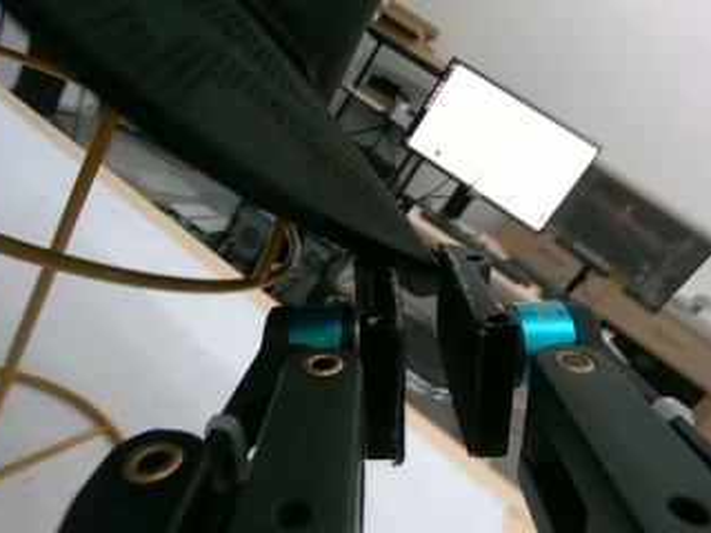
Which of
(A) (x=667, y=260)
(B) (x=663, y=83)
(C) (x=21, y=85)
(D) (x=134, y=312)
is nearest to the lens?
(D) (x=134, y=312)

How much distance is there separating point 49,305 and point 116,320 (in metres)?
0.045

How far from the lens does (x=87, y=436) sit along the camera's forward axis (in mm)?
274

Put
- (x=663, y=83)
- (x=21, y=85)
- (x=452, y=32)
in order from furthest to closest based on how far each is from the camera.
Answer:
(x=452, y=32) > (x=663, y=83) > (x=21, y=85)

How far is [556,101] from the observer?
306.5 cm

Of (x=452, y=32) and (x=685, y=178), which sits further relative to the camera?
(x=452, y=32)

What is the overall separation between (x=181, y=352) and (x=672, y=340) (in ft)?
7.886

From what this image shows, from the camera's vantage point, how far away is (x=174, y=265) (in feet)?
1.604

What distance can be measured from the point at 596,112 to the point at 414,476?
10.421 feet

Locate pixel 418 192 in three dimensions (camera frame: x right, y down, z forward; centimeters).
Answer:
(46.3, -54.1, 351.0)

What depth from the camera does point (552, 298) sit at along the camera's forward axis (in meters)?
1.577

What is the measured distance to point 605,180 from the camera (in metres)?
1.828

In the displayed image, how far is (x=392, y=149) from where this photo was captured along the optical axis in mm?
3538

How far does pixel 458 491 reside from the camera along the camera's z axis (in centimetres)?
42.7

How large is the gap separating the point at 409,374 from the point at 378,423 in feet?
3.504

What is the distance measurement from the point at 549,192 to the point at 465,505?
1590 mm

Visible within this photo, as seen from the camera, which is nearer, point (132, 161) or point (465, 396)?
point (465, 396)

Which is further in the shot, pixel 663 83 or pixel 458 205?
pixel 663 83

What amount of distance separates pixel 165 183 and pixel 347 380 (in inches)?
103.89

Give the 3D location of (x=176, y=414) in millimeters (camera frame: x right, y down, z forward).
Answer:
(-120, 99, 327)

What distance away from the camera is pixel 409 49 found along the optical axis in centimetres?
319.6

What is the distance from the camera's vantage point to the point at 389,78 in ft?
11.288

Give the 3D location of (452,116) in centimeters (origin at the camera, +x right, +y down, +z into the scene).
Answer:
(37.2, -57.6, 184.2)
